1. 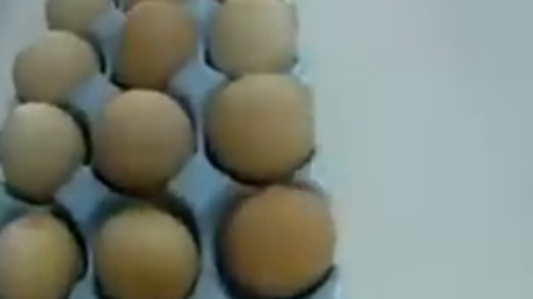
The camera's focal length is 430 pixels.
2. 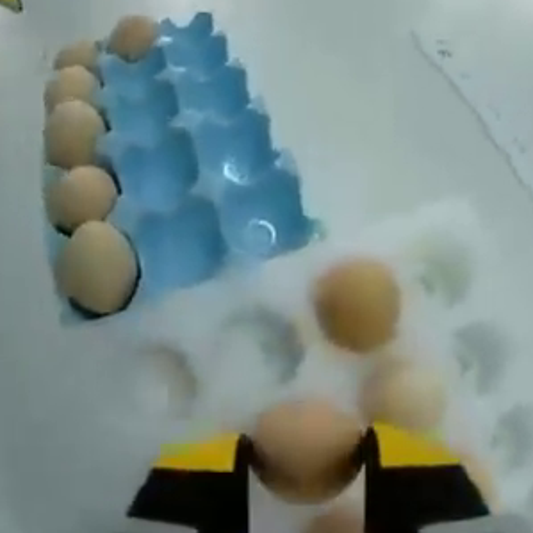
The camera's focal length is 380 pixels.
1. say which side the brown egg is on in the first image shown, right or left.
left
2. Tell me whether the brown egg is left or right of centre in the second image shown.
right
